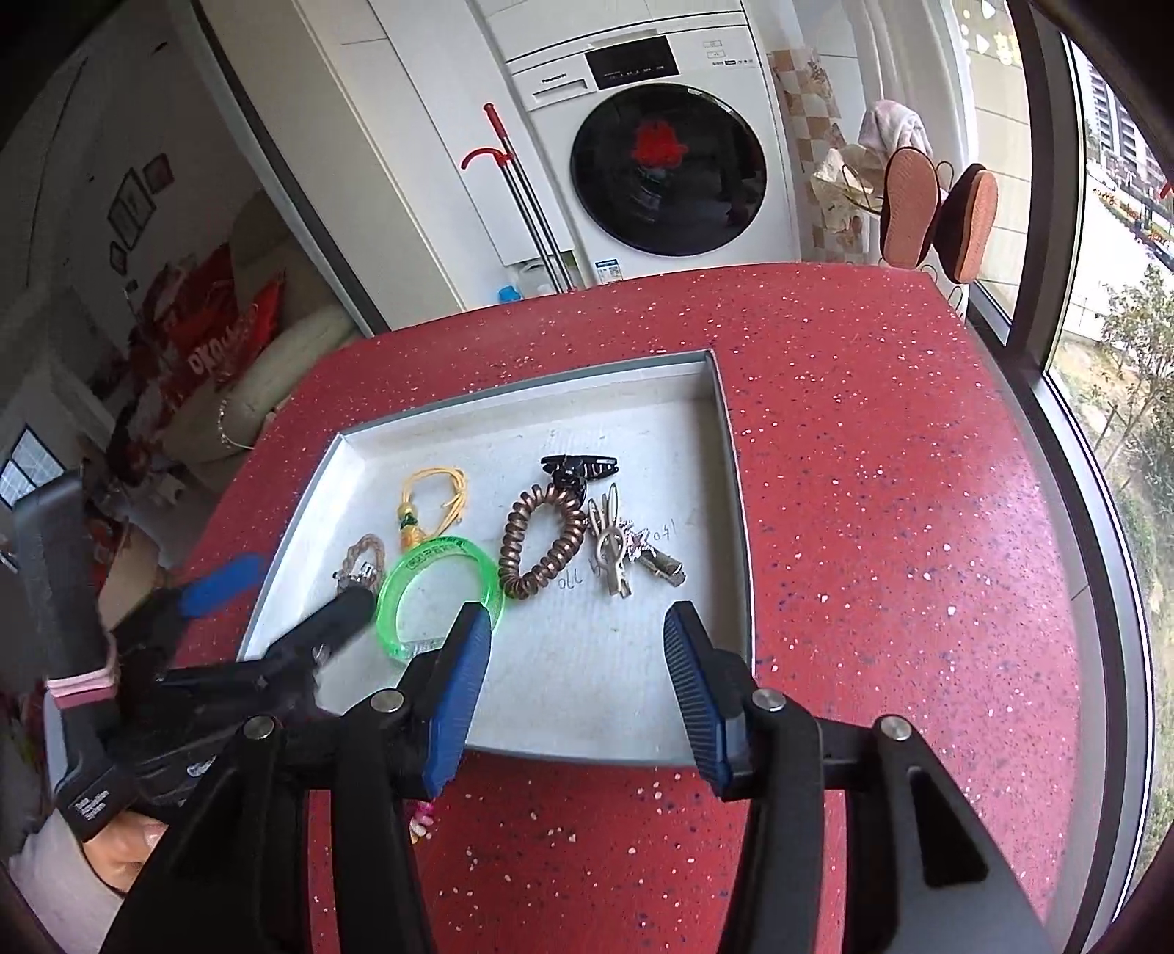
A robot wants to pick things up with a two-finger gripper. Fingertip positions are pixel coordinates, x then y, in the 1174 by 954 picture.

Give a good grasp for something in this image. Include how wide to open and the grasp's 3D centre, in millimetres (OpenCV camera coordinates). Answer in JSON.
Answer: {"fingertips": [[712, 517], [765, 511]], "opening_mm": 25, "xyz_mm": [76, 6, 199]}

